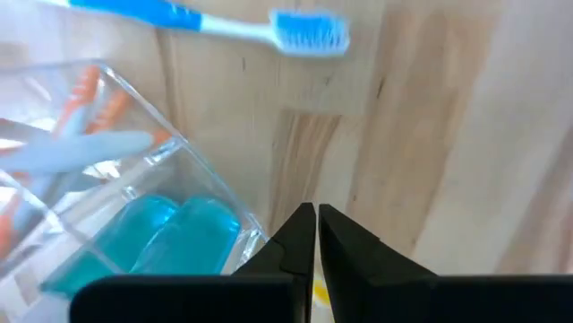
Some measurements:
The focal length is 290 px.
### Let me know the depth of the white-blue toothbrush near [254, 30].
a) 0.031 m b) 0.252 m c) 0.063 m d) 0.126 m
d)

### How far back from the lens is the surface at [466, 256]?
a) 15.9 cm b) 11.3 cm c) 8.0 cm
a)

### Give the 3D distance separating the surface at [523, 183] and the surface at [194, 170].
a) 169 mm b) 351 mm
a)

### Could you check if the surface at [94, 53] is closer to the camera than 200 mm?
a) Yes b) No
a)

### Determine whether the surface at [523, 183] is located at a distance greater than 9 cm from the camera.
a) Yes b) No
a)

